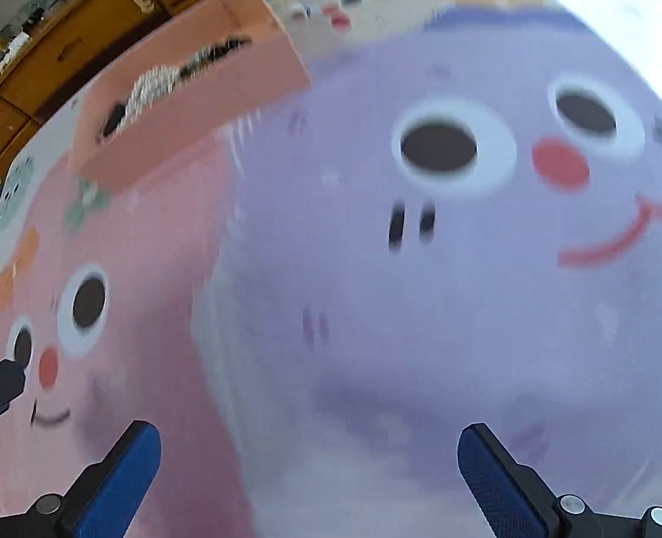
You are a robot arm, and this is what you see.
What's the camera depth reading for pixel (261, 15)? Around 251 millimeters.
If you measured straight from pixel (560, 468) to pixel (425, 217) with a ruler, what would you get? Around 131 millimeters.
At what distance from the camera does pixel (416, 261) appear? Around 165 millimeters.
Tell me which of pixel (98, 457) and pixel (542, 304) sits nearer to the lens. Pixel (542, 304).
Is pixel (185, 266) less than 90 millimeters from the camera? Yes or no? No.
